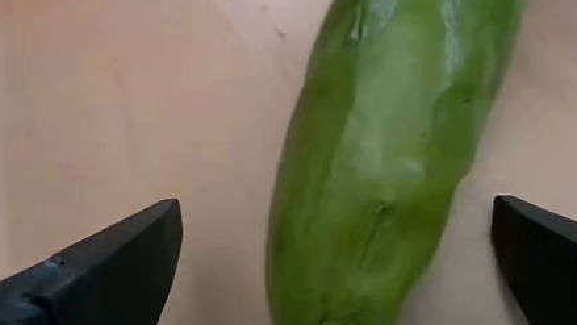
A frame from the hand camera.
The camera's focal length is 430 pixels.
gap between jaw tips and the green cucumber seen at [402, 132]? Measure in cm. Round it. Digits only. 3
